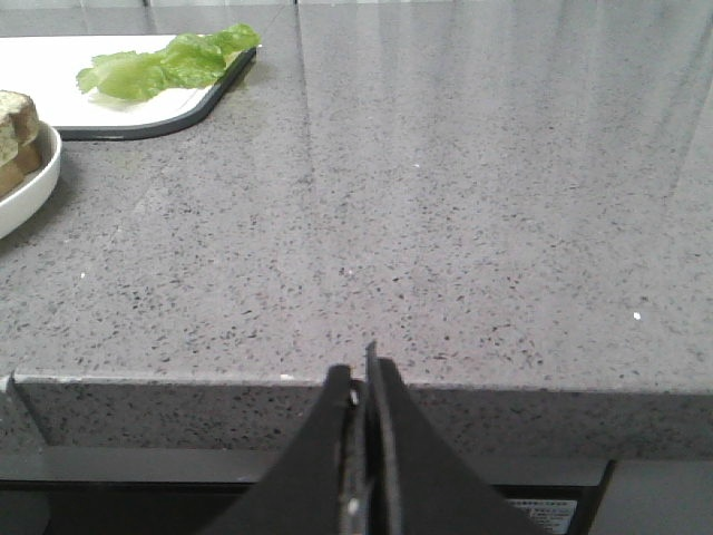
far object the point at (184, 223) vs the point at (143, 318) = The point at (184, 223)
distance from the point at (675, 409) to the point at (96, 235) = 9.9 in
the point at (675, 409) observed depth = 7.2 in
